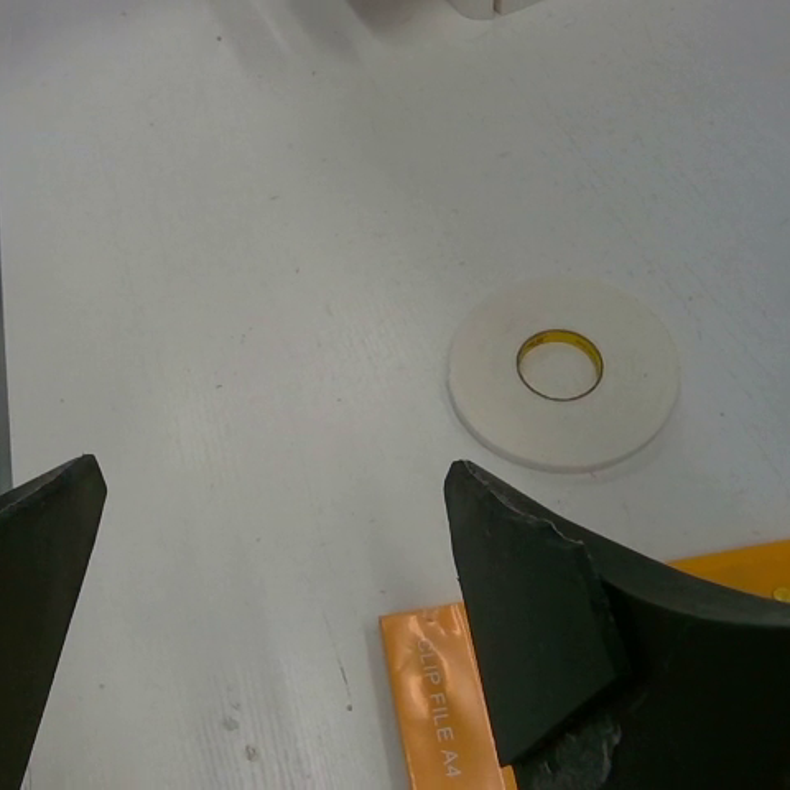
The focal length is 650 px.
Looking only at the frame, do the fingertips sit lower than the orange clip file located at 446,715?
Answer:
No
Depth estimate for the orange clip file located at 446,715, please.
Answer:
10.2 inches
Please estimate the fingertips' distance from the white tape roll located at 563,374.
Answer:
9.0 inches
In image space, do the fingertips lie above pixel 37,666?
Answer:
Yes
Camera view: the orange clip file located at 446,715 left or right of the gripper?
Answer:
Right
